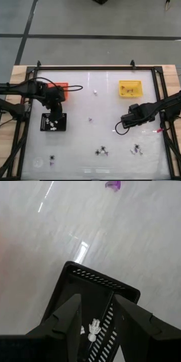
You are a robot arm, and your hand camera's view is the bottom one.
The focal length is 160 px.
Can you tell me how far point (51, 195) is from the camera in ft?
0.771

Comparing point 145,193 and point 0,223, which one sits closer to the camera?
point 0,223

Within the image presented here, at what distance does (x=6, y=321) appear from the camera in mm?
232

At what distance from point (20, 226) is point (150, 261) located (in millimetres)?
217

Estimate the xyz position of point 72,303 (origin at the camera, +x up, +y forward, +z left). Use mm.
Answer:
(-18, 88, 10)

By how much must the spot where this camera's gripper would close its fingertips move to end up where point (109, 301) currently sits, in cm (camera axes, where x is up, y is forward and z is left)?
(-2.8, 15.7, -2.6)

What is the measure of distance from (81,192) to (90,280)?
0.444ft

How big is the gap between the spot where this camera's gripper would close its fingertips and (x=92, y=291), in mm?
150

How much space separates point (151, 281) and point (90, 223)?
0.147m

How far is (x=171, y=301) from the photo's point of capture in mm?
307

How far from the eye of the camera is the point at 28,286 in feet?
0.776

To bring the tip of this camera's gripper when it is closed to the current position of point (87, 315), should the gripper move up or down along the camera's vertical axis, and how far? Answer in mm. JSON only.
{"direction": "down", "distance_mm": 49}

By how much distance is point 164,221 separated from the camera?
28.9cm

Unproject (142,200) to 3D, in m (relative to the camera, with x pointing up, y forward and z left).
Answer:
(0.117, 0.274, -0.085)

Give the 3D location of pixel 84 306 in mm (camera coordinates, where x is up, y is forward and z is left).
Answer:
(-56, 257, 10)

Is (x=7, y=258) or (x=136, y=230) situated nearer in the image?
(x=7, y=258)

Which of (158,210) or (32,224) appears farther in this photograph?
(158,210)

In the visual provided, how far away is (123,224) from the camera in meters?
0.269

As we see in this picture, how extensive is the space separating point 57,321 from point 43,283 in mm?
184

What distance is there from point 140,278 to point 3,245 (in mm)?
223

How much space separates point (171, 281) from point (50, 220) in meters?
0.237

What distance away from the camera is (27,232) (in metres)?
0.230

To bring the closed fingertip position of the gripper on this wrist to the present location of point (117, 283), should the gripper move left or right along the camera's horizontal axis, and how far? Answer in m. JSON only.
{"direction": "right", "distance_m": 0.031}

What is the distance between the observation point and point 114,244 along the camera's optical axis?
268 millimetres

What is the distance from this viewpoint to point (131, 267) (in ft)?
0.916
